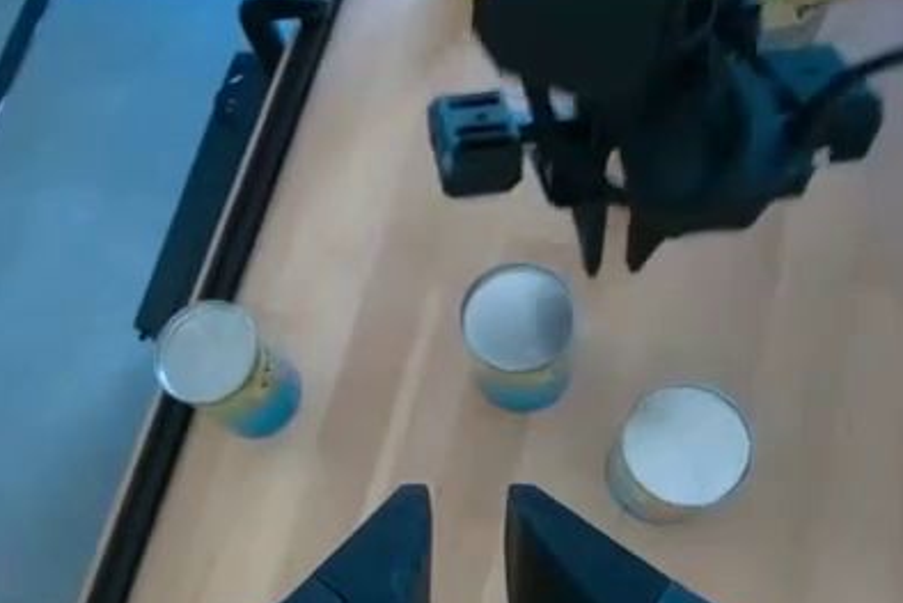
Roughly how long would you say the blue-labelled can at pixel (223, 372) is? 4.3 inches
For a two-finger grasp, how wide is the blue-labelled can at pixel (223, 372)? 2.5 inches
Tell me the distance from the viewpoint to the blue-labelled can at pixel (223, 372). 17.9 inches
